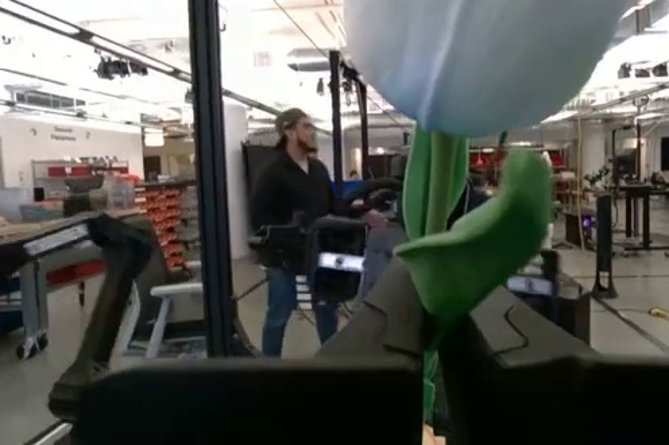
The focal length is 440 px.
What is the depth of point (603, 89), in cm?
525.3
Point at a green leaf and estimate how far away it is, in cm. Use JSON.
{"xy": [464, 260], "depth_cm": 7.2}
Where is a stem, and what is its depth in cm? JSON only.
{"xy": [443, 154], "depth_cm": 8.9}
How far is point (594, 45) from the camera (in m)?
0.075
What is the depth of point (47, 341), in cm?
327.5
